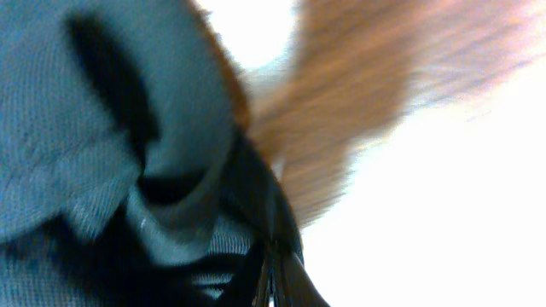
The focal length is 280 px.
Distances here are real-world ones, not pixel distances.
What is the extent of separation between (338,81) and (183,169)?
5.1 cm

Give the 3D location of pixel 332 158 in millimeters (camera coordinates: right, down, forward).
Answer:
(17, 2, 75)

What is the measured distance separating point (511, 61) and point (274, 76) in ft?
0.164

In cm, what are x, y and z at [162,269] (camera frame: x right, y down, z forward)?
(-3.9, 4.2, 10.0)

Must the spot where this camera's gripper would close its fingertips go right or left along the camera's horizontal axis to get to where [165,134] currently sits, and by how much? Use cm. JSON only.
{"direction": "left", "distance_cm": 3.0}

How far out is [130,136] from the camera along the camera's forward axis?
0.081 meters

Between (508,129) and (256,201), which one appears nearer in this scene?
(508,129)

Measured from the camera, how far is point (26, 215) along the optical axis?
0.086 metres

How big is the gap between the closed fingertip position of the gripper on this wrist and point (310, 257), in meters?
0.016

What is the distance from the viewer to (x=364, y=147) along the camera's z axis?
0.072 metres

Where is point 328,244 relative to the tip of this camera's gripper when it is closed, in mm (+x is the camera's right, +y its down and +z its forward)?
(20, -4, -1)

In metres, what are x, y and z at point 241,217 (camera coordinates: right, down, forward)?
(-0.009, 0.021, 0.090)

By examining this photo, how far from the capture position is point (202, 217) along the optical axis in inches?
3.52

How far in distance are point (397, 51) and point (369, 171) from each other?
0.032m

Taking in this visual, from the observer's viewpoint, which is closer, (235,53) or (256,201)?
(235,53)

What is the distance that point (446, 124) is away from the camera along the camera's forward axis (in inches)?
2.60

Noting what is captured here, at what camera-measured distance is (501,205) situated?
7.7cm

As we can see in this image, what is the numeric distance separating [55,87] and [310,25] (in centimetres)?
6.8

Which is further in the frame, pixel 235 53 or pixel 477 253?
pixel 477 253

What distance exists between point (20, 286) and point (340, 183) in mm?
108

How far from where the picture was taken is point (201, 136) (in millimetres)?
78

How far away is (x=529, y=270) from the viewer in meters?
0.089

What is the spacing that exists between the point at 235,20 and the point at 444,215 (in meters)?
0.079

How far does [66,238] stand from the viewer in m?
0.091
